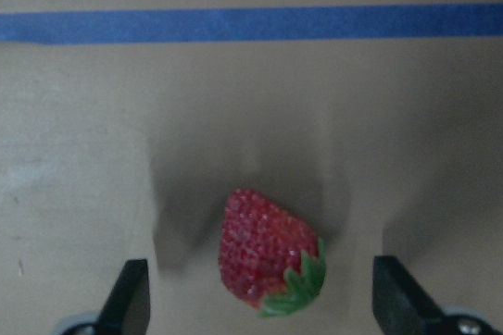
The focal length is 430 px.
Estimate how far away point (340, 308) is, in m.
0.160
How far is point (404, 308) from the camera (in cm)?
12.2
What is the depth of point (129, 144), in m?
0.143
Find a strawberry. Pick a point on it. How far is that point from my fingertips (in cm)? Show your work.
Where the fingertips would meet: at (259, 273), depth ≈ 16.0 cm
Strawberry: at (271, 254), depth ≈ 12.4 cm
Forward = object depth − fingertip depth = 12.4 − 16.0 = -3.6 cm
Right of the fingertips ≈ 0.1 cm
Down from the fingertips ≈ -1.9 cm
Total distance = √(forward² + right² + down²) = √((-3.6)² + 0.1² + (-1.9)²) = 4.1 cm
